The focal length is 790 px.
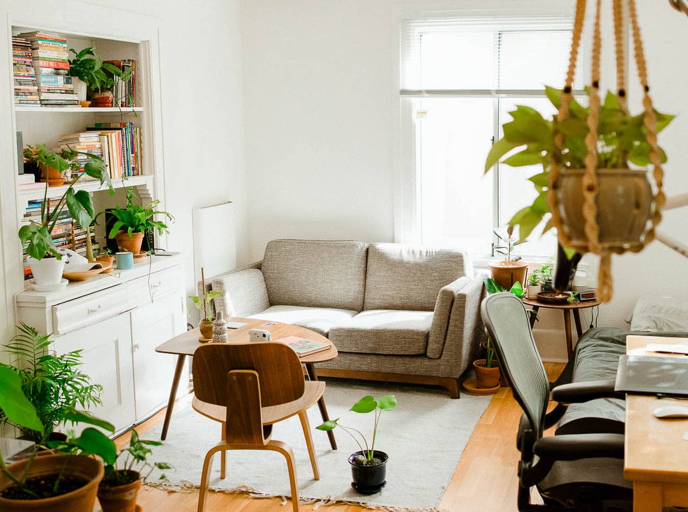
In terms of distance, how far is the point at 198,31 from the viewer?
209 inches

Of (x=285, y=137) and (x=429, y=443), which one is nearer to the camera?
(x=429, y=443)

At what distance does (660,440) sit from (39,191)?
299cm

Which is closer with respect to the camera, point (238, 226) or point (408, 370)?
point (408, 370)

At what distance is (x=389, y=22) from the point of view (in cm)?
554

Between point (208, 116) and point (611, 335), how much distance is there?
3.01 meters

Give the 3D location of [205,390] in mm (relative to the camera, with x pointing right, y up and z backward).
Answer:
(-536, -519, -3059)

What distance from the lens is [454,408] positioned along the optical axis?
15.0 feet

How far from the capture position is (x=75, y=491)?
1296mm

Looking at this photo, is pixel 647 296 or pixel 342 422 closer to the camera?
pixel 342 422

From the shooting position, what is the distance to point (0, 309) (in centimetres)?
361

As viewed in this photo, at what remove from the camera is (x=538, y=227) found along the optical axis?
545 centimetres

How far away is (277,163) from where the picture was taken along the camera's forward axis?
6.00m

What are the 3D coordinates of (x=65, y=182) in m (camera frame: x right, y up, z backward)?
(-1.42, 0.37, -4.03)

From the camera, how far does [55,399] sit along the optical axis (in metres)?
3.45

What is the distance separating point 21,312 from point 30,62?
121 cm

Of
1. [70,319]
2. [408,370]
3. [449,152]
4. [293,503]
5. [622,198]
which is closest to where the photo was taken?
[622,198]

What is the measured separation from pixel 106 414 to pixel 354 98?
2871mm

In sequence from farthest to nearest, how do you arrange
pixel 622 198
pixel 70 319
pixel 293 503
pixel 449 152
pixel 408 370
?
pixel 449 152
pixel 408 370
pixel 70 319
pixel 293 503
pixel 622 198

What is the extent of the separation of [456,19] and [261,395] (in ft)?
11.0

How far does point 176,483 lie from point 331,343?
3.17 ft

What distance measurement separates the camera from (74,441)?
4.72ft

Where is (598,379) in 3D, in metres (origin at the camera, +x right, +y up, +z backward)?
(1.15, -0.56, -3.59)
